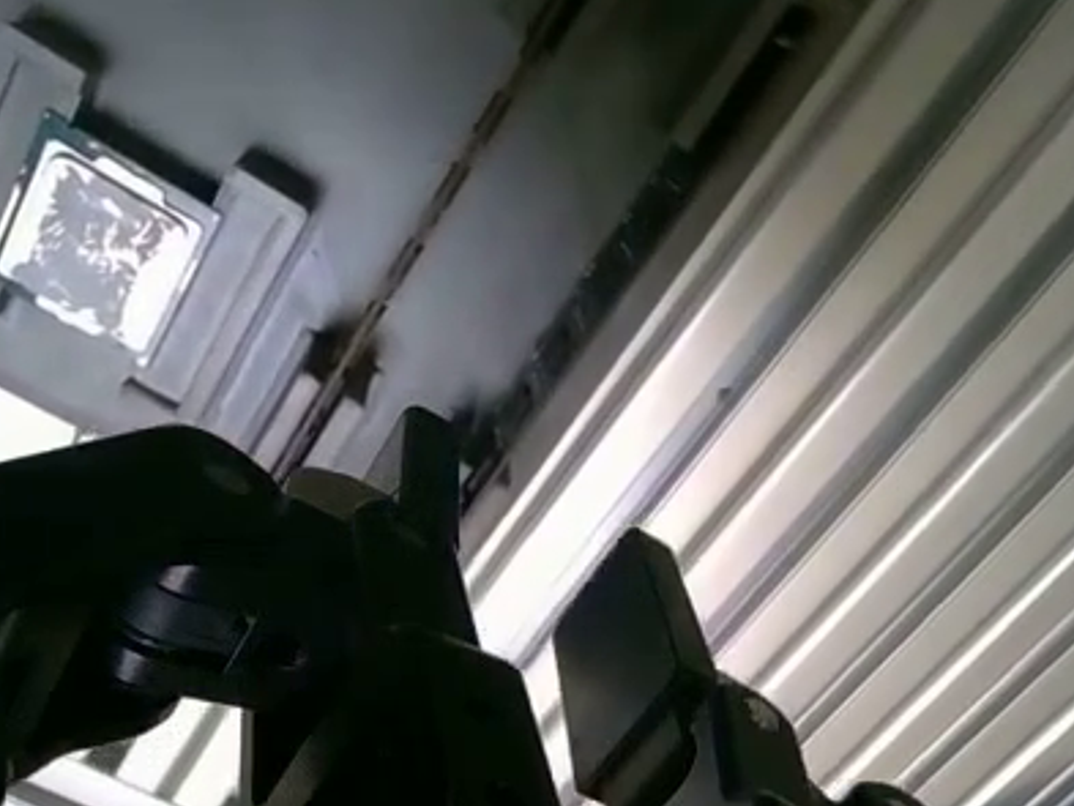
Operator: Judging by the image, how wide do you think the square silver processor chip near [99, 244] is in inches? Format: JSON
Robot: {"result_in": 1.4}
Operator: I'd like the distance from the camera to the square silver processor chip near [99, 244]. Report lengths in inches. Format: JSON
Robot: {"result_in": 8.5}
